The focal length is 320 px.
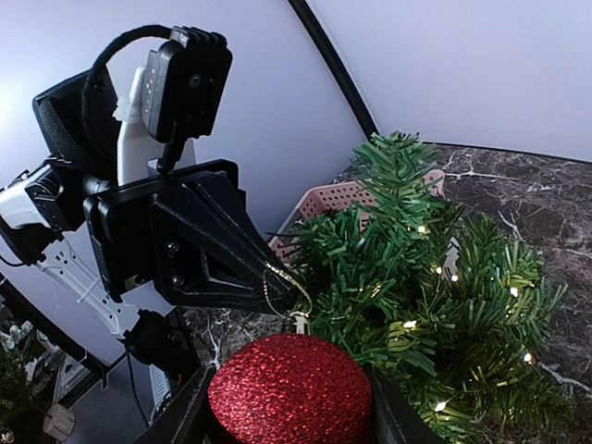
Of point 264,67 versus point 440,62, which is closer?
point 440,62

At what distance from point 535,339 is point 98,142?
29.1cm

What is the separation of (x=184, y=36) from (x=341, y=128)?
31.49 inches

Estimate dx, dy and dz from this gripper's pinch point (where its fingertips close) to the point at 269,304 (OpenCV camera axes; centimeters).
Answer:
(-0.8, -1.6, 4.3)

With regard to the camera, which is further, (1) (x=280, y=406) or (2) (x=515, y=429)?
(2) (x=515, y=429)

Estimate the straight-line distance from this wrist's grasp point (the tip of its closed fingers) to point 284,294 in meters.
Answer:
0.043

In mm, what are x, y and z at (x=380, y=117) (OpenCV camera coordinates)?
(260, -296, 830)

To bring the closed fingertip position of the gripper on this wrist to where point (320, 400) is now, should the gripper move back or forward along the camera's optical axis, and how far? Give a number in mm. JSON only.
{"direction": "back", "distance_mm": 28}

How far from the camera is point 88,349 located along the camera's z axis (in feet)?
2.165

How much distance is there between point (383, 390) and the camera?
0.249 ft

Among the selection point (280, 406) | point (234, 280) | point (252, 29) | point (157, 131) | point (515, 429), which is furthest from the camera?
point (252, 29)

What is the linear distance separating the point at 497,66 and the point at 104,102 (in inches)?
23.91

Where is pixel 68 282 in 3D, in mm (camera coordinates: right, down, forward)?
(-345, 94, 411)

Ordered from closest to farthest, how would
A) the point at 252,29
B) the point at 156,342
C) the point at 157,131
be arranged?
the point at 157,131, the point at 156,342, the point at 252,29

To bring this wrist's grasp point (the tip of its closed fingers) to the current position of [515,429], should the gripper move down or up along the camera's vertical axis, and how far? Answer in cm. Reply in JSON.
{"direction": "down", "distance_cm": 15.5}

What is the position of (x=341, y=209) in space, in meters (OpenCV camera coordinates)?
(0.111, -0.027, 0.648)

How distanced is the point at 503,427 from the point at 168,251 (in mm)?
347

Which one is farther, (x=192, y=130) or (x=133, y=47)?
(x=133, y=47)

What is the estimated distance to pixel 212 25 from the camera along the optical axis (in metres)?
0.635

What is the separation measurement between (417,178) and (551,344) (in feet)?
0.983

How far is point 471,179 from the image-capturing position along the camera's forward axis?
0.527 m

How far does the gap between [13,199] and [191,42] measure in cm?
34.1

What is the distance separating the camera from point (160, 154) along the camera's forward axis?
6.57 inches

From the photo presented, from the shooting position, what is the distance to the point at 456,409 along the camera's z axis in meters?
0.127

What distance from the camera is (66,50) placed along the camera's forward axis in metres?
0.497

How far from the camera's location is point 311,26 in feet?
2.389

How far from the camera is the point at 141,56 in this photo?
583 mm
